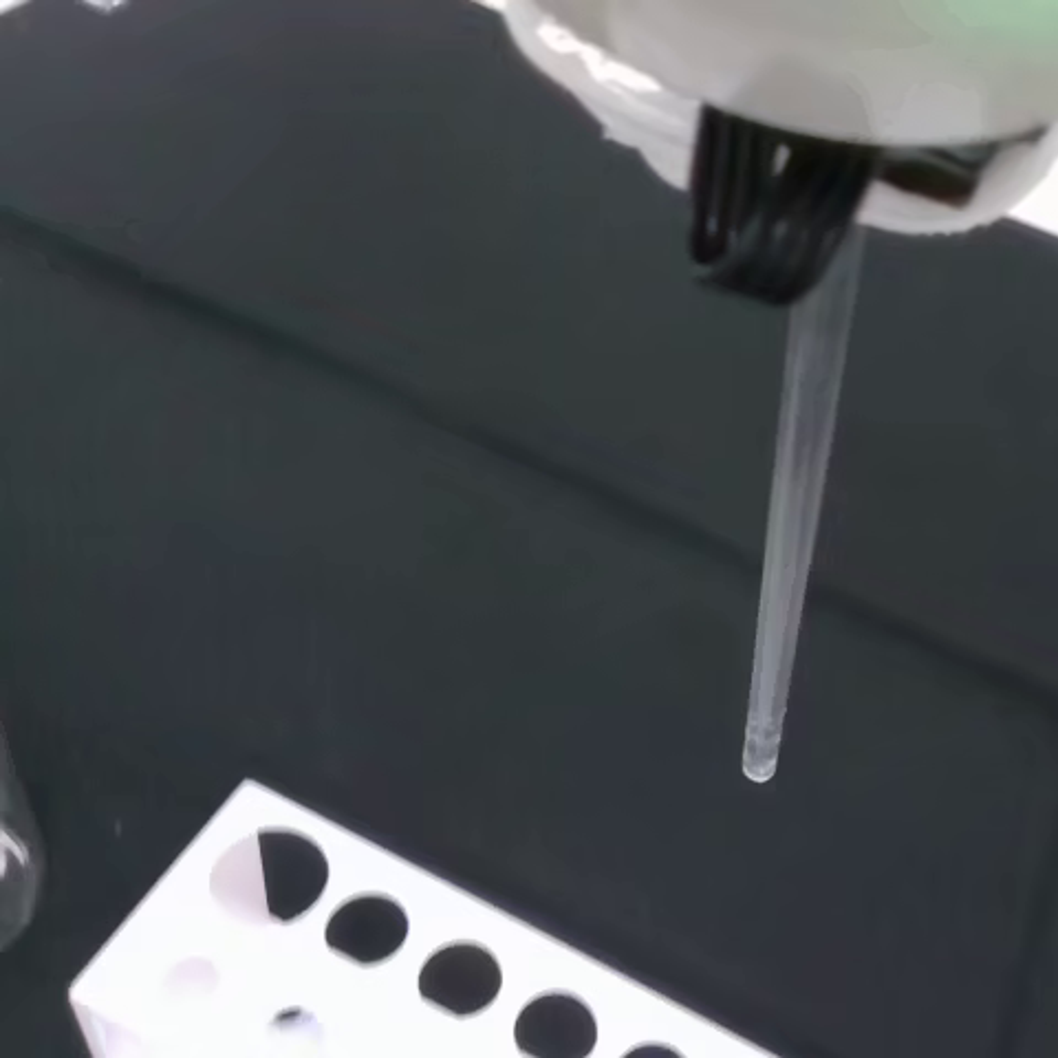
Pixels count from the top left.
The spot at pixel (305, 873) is 7.2 cm above the work surface.
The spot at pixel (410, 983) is 9.0 cm above the work surface.
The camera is 45.0 cm above the work surface.
